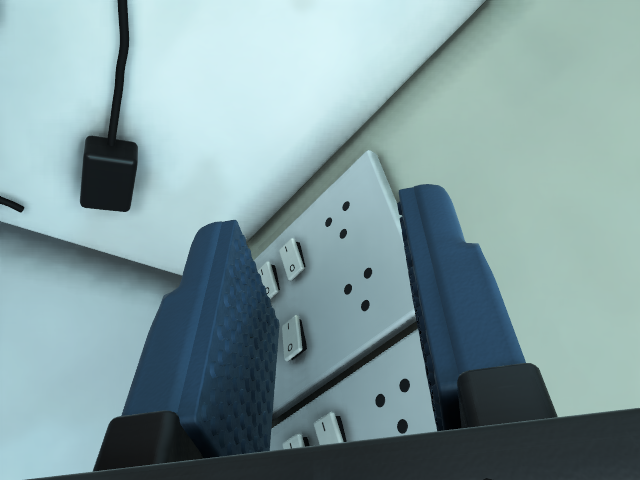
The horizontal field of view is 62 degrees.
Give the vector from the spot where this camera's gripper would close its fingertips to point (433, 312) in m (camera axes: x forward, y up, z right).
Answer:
(-0.044, -0.006, 0.016)

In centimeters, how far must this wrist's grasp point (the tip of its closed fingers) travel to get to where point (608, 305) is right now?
20.2

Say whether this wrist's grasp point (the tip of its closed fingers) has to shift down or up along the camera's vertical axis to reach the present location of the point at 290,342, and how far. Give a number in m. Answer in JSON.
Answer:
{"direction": "down", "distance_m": 0.076}

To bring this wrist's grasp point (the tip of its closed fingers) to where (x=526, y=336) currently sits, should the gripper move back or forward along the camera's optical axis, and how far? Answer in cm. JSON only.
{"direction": "forward", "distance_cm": 16.7}

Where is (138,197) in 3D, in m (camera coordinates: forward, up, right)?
(0.479, 0.038, -0.164)

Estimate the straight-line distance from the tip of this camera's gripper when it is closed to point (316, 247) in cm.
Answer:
31.7

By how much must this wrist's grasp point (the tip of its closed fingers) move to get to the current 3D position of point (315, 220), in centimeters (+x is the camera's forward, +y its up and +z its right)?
(33.1, 2.3, -0.7)

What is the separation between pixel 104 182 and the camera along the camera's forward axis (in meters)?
0.423

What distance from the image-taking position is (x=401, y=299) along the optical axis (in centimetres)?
36.0

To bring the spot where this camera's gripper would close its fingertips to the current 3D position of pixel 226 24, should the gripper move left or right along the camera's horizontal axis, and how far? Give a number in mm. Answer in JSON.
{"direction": "left", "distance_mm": 69}

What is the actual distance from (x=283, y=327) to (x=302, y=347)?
3.1 cm

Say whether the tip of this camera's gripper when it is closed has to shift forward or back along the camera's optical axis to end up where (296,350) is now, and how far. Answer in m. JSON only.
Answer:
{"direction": "forward", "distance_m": 0.280}

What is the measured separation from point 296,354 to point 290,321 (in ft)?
0.100

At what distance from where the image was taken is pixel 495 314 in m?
0.084

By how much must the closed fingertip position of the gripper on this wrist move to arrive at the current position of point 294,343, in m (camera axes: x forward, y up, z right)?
(0.285, -0.075, -0.023)

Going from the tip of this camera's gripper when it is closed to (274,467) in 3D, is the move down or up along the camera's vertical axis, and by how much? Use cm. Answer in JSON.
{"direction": "down", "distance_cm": 2.2}

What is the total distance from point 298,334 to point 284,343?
0.017 m

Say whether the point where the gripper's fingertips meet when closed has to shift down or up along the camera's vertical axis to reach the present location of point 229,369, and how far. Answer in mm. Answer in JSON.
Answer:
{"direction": "down", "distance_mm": 18}

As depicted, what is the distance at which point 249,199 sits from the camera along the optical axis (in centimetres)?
50.9

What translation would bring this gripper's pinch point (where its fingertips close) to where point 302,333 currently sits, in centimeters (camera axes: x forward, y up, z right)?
(29.3, -6.9, -1.7)
